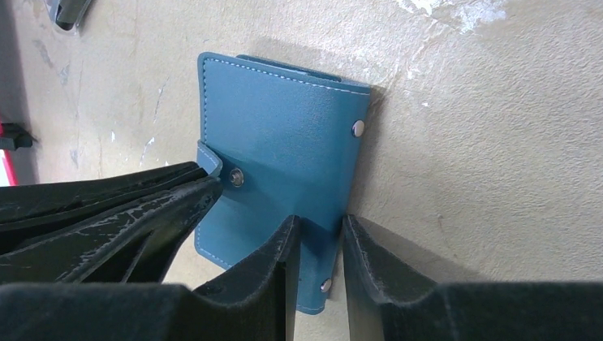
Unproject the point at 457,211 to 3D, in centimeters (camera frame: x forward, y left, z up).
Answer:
(12.1, -5.5, -1.5)

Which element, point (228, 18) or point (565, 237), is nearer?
point (565, 237)

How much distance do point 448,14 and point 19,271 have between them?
0.451 feet

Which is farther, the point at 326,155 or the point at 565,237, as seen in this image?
the point at 326,155

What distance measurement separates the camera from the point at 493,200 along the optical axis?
0.113 m

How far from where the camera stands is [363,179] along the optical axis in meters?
0.143

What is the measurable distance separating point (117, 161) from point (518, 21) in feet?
0.900

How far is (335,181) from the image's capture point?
0.139 m

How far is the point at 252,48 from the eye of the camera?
169mm

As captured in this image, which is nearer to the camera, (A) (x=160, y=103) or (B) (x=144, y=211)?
(B) (x=144, y=211)

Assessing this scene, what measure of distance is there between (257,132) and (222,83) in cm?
2.7

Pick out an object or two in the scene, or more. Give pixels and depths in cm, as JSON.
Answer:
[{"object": "card holder", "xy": [282, 123], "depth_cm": 14.5}]

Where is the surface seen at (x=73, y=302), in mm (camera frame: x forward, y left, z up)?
(34, 22, -13)

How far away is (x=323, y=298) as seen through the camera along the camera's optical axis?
16.3cm

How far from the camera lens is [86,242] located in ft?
0.318

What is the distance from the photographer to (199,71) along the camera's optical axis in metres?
0.164

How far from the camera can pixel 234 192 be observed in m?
0.172

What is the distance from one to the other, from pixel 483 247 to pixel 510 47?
6.5cm
